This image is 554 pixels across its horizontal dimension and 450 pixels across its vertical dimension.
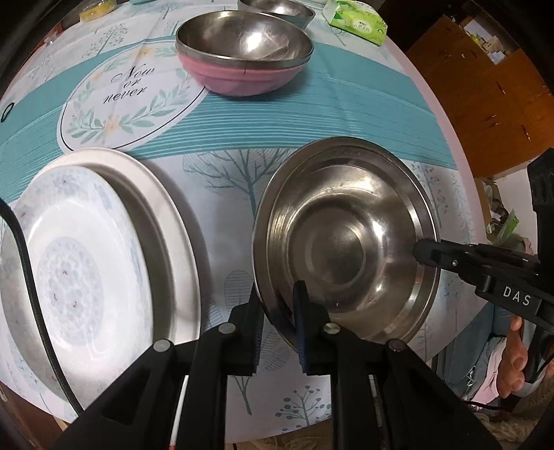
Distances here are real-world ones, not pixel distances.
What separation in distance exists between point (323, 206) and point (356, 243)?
0.042m

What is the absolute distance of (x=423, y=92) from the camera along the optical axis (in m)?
0.294

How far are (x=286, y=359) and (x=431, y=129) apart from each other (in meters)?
0.395

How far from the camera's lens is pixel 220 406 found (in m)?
0.043

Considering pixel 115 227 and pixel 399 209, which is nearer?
pixel 115 227

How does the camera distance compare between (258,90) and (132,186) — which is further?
(258,90)

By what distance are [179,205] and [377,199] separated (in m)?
0.154

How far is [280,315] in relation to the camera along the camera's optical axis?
0.100 metres

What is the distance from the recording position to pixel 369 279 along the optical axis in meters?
0.162

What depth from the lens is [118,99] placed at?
0.141 metres

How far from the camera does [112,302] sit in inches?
4.22

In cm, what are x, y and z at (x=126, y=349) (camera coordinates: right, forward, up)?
(-10.6, 10.7, -8.1)

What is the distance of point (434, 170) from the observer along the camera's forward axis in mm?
235

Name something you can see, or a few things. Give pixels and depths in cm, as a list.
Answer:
- pink outer shell [243, 79]: 12.7 cm
- larger white plate [162, 207]: 12.4 cm

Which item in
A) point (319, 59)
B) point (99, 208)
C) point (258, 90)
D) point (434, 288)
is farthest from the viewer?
point (319, 59)

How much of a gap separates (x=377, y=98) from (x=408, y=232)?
0.209m

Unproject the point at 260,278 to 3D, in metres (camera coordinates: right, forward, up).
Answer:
(-0.007, 0.099, -0.021)

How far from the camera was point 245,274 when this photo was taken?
149mm
